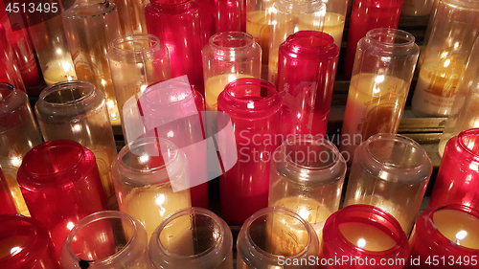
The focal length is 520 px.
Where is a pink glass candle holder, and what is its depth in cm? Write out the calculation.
Pixel: (250, 145)
Endpoints: (240, 222), (256, 78)
Size in the image = sqrt((256 - 240)^2 + (222 - 78)^2) = 145 px
Real size ≈ 14.4 cm
Depth = focal length * real size / size in the image = 520 * 14.4 / 145 = 51.6 cm
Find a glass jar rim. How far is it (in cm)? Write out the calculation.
Pixel: (99, 218)
Endpoints: (65, 243), (139, 222)
Size in the image = sqrt((139 - 65)^2 + (243 - 222)^2) = 77 px
Real size ≈ 6.3 cm
Depth = focal length * real size / size in the image = 520 * 6.3 / 77 = 42.5 cm
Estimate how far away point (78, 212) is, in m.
0.479
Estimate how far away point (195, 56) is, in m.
0.625
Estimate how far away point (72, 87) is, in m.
0.552
